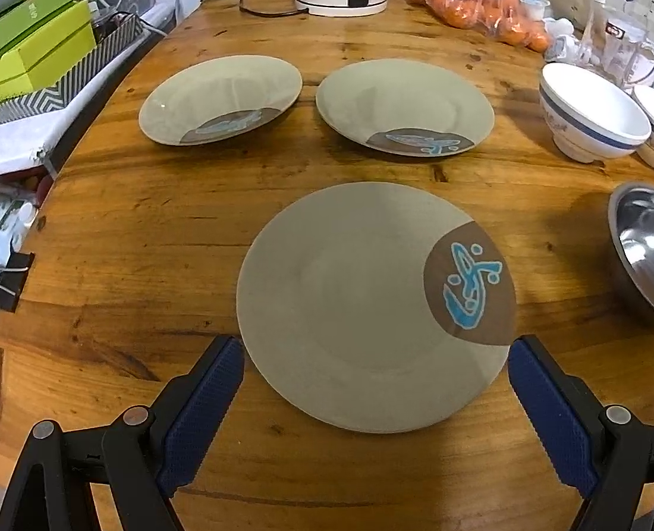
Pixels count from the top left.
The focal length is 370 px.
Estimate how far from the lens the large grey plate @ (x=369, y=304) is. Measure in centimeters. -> 19.4 centimeters
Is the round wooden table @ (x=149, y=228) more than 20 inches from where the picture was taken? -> No
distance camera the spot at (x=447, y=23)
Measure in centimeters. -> 42.0 centimeters
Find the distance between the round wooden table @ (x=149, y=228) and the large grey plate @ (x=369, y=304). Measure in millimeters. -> 158 millimeters
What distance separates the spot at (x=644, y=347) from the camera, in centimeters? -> 16.8 centimeters
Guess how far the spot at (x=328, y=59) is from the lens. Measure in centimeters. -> 35.1 centimeters
